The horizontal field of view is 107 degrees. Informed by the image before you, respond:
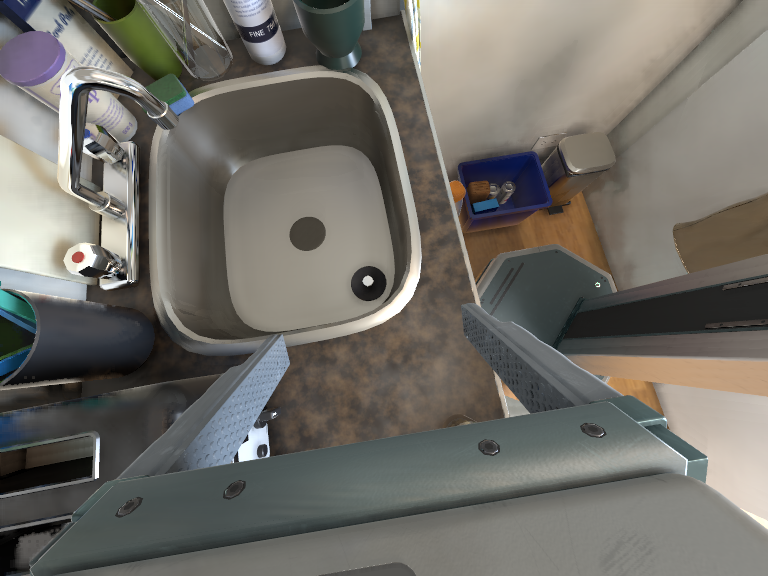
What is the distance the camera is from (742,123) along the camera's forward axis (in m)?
0.79

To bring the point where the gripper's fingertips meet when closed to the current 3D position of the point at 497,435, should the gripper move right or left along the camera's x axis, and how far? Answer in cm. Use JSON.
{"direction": "right", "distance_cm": 3.4}

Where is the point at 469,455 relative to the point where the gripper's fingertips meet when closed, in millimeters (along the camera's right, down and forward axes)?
(26, 4, -142)

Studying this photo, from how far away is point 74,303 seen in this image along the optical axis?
12.76 inches

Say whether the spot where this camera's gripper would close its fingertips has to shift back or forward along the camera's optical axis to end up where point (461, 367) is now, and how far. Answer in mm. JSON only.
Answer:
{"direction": "forward", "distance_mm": 187}

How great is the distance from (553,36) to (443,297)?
2.804 feet

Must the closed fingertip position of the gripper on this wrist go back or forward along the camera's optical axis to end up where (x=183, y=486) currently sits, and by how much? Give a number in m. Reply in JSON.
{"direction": "back", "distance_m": 0.138}

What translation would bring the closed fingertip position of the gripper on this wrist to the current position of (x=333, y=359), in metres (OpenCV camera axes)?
(-0.065, 0.067, 0.194)

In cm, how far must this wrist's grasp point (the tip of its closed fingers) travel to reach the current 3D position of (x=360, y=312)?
36.3

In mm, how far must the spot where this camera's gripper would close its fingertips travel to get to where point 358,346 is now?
205

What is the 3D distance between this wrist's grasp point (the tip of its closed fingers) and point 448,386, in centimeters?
22.9

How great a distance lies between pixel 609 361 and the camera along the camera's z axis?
77.0cm

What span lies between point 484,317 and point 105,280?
1.724ft

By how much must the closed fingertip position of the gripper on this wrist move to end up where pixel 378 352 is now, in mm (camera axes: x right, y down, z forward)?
(-1, 57, 194)

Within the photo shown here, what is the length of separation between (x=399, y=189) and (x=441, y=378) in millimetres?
296

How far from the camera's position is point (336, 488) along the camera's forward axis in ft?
0.20

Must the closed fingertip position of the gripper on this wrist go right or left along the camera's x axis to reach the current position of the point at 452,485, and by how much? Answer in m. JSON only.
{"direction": "right", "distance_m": 0.021}

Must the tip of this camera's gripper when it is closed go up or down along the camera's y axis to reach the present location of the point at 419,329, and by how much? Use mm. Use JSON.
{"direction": "down", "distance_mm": 26}

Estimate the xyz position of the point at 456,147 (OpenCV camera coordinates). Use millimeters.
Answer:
(290, -563, 1132)

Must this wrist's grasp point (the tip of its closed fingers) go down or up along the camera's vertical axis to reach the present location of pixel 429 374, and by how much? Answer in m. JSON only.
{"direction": "down", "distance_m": 0.086}
